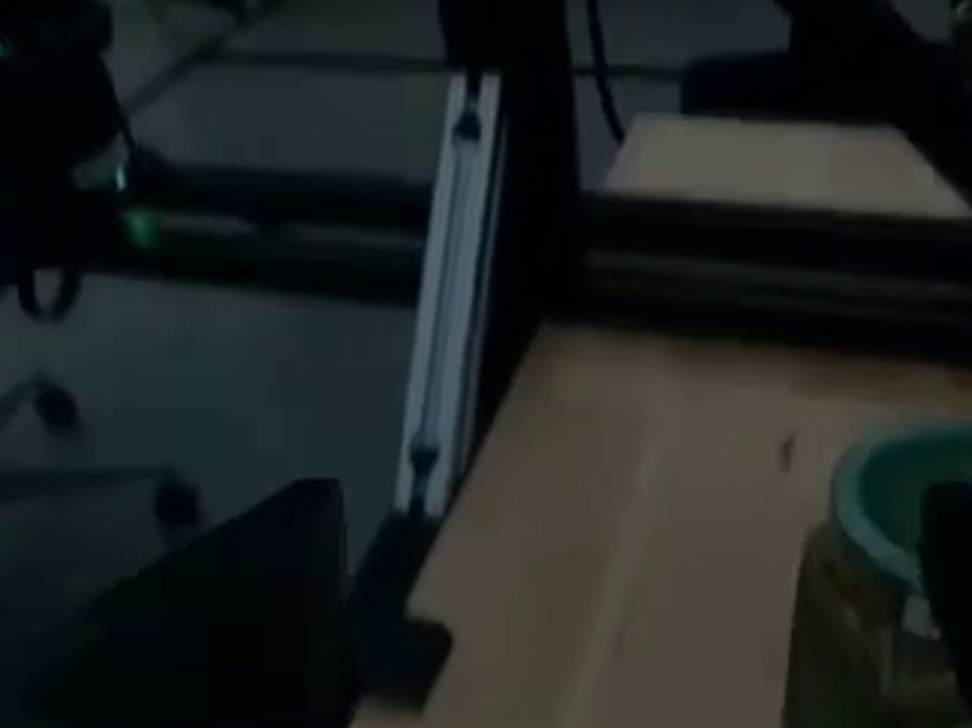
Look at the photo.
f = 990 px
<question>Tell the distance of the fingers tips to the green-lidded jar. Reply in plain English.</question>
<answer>From the end effector fingertips to the green-lidded jar it is 11.3 centimeters.</answer>
